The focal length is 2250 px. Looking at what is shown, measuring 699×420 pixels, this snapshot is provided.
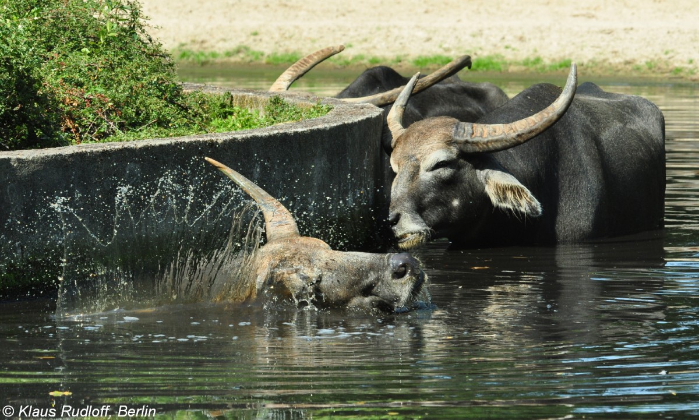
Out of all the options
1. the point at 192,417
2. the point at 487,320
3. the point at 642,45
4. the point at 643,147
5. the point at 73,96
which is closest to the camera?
the point at 192,417

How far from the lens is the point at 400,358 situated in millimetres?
11461

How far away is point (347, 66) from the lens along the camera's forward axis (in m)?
68.2

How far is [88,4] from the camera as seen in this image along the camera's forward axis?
19.7m

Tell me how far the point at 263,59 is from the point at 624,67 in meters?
13.8

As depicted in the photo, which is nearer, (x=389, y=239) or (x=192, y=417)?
(x=192, y=417)

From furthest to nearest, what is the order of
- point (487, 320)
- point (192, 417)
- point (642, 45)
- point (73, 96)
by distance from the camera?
point (642, 45) → point (73, 96) → point (487, 320) → point (192, 417)

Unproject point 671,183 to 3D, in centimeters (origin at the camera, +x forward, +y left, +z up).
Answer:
(2561, -367, 31)

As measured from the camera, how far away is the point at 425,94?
971 inches

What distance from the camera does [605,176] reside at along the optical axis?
788 inches

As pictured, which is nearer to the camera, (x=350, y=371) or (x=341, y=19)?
(x=350, y=371)

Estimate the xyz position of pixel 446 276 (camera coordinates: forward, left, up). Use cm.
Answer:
(1639, -71, -49)

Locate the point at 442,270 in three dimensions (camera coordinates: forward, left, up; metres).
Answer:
(16.95, -0.70, -0.46)

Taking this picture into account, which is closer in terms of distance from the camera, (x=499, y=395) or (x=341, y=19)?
(x=499, y=395)

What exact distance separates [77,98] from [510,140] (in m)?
3.41

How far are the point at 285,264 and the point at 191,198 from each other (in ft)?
5.08

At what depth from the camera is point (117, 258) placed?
14141 millimetres

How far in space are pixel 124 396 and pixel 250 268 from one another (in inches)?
156

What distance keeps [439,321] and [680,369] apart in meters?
2.55

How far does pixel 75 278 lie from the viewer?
45.4 feet

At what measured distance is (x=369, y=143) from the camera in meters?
18.2

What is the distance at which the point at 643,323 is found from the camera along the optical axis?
1310 cm

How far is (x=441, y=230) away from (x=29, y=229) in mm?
5538
